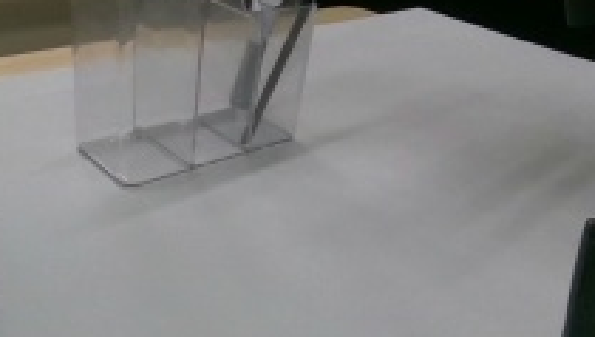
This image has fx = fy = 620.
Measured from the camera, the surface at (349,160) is 37.9 cm away.
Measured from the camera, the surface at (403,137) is 42.1 cm away.
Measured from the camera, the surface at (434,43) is 62.9 cm away.
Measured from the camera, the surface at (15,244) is 25.8 cm away.
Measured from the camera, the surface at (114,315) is 23.0 cm away.
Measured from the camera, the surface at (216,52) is 31.5 cm away.
